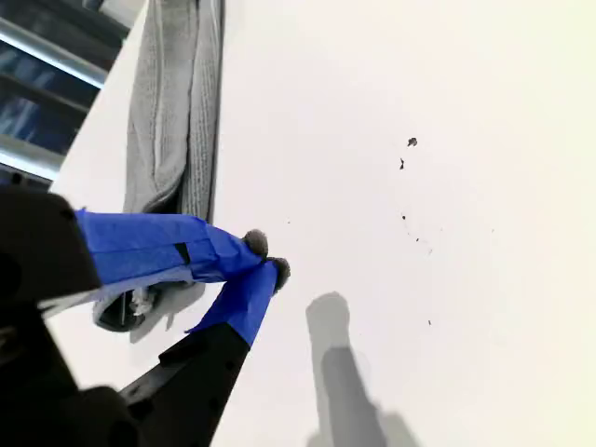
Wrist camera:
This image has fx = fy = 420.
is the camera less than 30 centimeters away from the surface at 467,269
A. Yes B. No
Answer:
A.
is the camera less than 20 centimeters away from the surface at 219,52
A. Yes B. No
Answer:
B.
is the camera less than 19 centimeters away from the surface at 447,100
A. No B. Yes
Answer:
B.
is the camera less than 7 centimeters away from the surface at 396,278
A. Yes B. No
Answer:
B.
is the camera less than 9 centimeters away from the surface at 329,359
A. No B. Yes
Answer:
A.
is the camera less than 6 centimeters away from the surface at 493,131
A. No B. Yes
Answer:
A.
